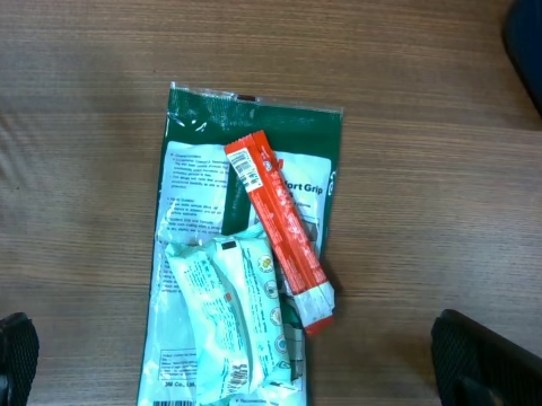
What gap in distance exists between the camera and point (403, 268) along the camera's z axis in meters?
0.315

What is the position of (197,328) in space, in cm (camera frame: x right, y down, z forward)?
(-5.2, 8.9, 25.4)

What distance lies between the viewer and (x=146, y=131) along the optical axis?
28.8cm

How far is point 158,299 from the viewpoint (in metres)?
0.266

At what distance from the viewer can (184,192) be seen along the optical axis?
277mm

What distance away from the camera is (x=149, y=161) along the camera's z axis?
0.945 ft

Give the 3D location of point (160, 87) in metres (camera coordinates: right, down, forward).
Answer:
(-0.090, -0.094, 0.291)

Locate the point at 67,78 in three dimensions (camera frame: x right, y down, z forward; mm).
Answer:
(-164, -100, 281)

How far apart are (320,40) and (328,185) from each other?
125mm

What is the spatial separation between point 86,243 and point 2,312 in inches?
3.30

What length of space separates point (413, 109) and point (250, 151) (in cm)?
15.1

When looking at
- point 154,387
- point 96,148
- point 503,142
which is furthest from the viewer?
point 503,142

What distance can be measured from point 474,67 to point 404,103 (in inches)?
2.86

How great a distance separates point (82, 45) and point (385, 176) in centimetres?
27.1

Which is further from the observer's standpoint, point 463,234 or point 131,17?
point 463,234

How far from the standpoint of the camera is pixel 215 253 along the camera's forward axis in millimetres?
256

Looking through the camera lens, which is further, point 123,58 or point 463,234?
point 463,234

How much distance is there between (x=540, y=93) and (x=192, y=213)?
0.309 meters

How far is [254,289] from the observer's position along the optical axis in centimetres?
26.0

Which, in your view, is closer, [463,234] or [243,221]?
[243,221]

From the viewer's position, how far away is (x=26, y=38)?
27.8 centimetres

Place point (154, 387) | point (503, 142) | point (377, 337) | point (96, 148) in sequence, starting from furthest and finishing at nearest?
1. point (503, 142)
2. point (377, 337)
3. point (96, 148)
4. point (154, 387)

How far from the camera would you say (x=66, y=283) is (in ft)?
0.903
